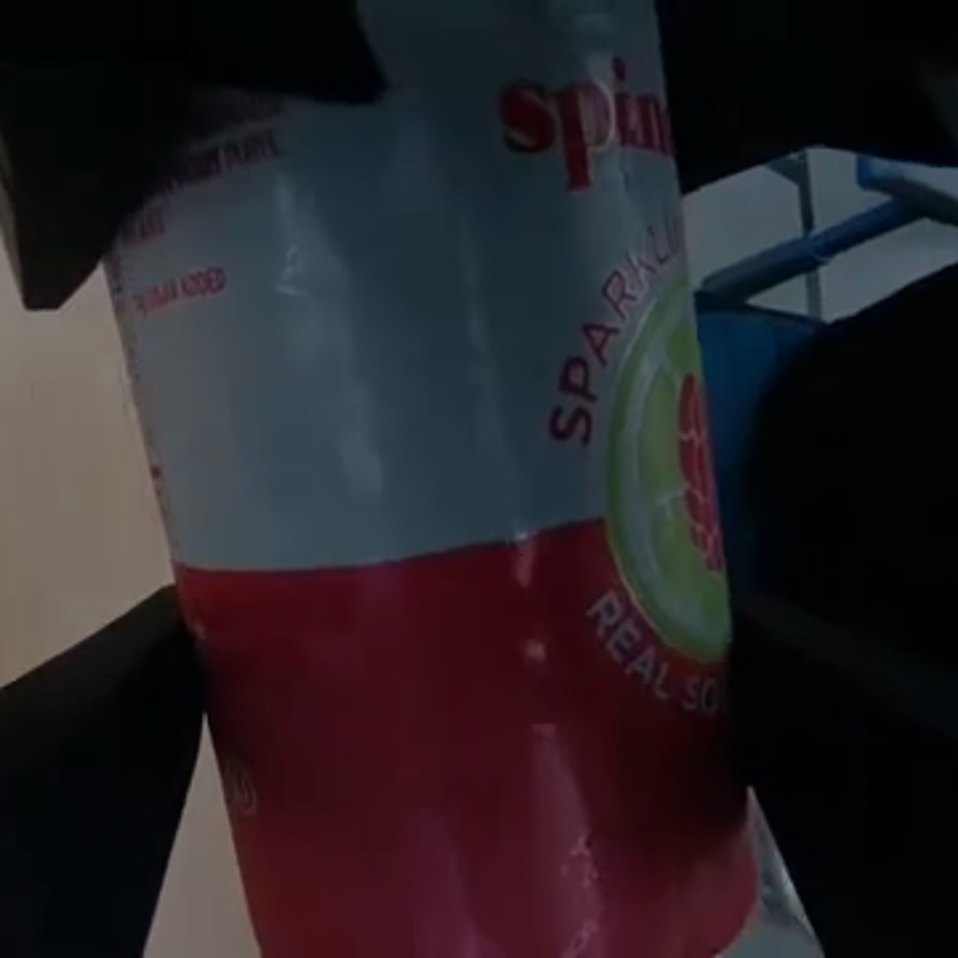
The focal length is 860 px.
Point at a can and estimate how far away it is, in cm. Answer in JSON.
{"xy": [403, 278], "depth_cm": 7.0}
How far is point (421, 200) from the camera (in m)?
0.07
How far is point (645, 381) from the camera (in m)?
0.08
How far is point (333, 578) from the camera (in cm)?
7.4
